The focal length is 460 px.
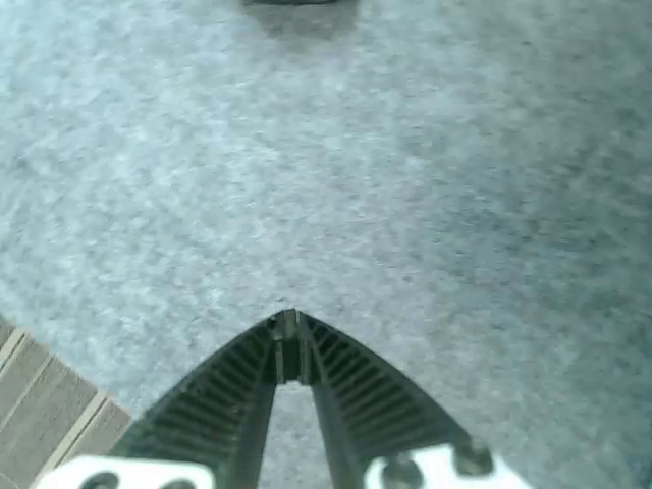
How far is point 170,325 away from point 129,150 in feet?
0.297

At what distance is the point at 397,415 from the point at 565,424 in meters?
0.169

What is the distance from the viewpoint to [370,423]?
0.288ft

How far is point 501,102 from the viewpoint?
0.665ft

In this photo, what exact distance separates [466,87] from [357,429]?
0.547ft

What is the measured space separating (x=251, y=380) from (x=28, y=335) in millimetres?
208

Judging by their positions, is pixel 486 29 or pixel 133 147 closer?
pixel 486 29

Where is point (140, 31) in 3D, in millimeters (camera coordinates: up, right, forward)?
(102, -87, 219)

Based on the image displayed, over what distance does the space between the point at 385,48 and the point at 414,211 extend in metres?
0.074

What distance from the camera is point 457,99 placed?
0.672 ft

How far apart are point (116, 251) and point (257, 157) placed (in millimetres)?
88

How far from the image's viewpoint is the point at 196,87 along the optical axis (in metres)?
0.219

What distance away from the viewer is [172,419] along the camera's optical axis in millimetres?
89

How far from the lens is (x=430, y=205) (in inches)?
8.37

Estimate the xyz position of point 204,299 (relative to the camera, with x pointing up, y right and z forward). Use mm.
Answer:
(-27, -61, 234)

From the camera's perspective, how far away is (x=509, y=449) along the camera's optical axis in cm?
21.9

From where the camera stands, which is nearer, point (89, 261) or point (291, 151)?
point (291, 151)

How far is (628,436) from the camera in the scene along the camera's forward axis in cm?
21.4

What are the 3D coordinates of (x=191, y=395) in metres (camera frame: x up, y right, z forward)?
(-0.031, -0.028, 0.096)

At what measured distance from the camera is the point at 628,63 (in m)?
0.194

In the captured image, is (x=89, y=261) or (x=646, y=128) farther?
(x=89, y=261)
